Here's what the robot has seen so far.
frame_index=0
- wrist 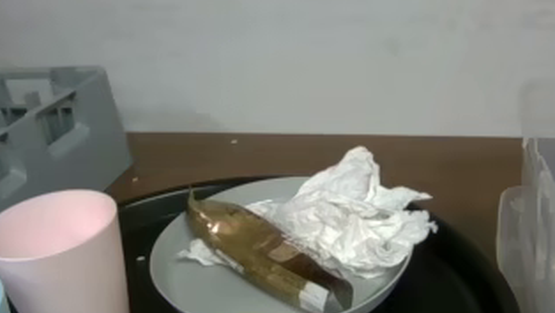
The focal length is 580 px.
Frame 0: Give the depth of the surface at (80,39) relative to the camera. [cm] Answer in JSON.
{"estimate_cm": 67.9}
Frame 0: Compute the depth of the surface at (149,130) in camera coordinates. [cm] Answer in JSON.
{"estimate_cm": 70.5}
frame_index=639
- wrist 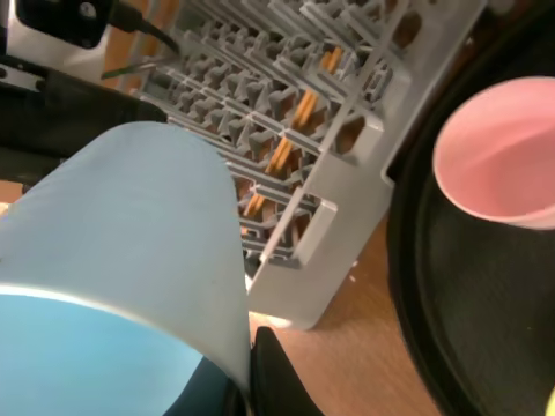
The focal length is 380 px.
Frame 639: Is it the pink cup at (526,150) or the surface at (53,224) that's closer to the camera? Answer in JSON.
{"estimate": "surface at (53,224)"}
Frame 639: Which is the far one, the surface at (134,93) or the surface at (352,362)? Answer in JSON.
{"estimate": "surface at (134,93)"}
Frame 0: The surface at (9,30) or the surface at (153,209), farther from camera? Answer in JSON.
{"estimate": "surface at (9,30)"}
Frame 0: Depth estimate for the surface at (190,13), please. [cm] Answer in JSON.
{"estimate_cm": 63.0}
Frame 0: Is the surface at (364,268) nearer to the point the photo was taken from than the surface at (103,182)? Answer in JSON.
{"estimate": true}
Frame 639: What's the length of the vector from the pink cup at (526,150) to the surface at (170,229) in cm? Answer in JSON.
{"estimate_cm": 24.3}
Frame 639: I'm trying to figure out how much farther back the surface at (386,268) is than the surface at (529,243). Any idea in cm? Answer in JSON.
{"estimate_cm": 6.8}
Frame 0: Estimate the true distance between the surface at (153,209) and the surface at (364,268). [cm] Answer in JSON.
{"estimate_cm": 20.6}
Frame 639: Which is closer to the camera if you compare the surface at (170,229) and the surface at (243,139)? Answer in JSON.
{"estimate": "surface at (170,229)"}
